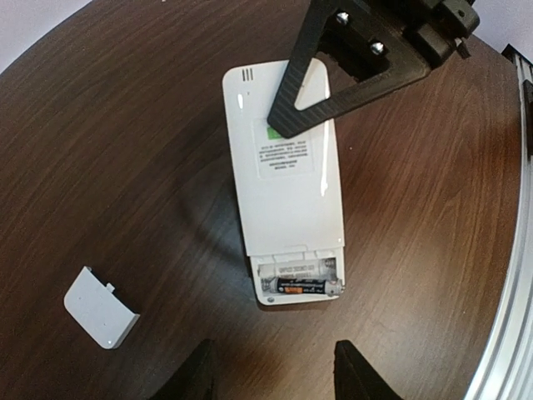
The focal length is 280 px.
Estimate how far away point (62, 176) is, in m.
0.204
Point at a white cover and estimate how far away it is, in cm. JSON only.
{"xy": [101, 307], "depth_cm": 16.0}
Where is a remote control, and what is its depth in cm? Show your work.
Location: (287, 179)
Endpoints: (235, 189), (339, 176)
Apparent size = √((339 − 235)² + (189 − 176)²) = 105 px
Actual size ≈ 5.3 cm
Distance from the camera = focal length × actual size / apparent size = 280 × 5.3 / 105 = 14.1 cm
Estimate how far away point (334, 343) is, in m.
0.172
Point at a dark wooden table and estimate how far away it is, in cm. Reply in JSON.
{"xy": [124, 125], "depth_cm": 22.7}
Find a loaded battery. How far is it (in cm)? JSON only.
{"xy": [303, 287], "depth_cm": 15.4}
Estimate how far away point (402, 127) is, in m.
0.246
